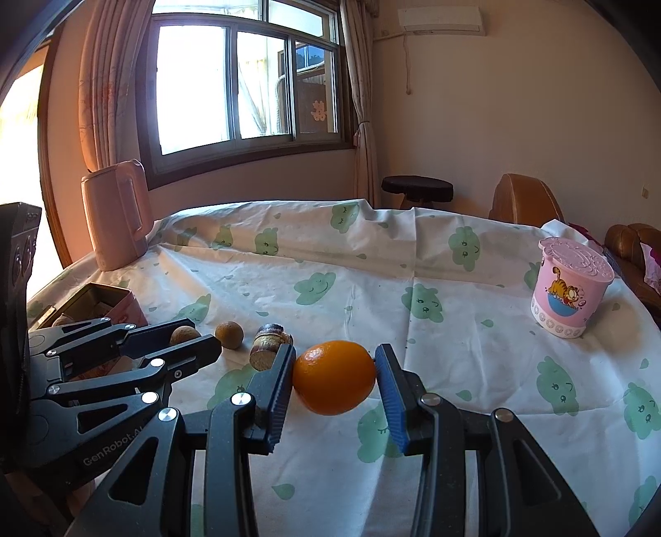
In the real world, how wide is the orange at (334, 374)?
Around 3.6 centimeters across.
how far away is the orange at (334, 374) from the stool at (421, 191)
Somewhere around 191.8 centimeters.
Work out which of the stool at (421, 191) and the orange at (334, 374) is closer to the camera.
Going with the orange.
